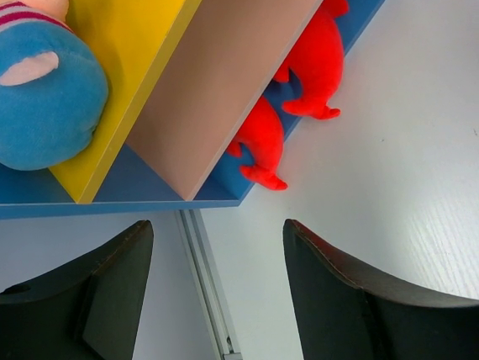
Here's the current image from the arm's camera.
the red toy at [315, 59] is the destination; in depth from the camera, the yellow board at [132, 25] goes farther
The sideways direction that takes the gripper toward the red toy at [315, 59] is right.
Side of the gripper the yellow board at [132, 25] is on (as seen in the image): left
